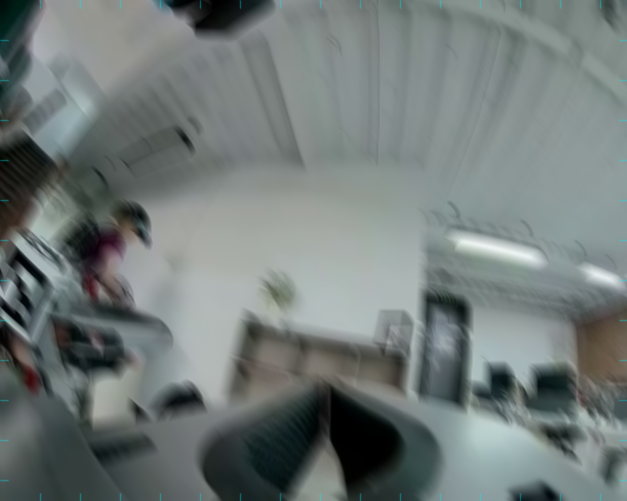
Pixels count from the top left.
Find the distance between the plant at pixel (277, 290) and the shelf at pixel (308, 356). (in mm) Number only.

414

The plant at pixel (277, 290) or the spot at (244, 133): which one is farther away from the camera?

spot at (244, 133)

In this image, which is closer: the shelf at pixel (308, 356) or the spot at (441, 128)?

shelf at pixel (308, 356)

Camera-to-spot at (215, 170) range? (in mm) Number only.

2133

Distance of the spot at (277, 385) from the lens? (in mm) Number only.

933

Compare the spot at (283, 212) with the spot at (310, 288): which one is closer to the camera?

spot at (310, 288)

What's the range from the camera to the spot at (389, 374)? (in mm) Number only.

856

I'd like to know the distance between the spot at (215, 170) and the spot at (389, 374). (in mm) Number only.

2558

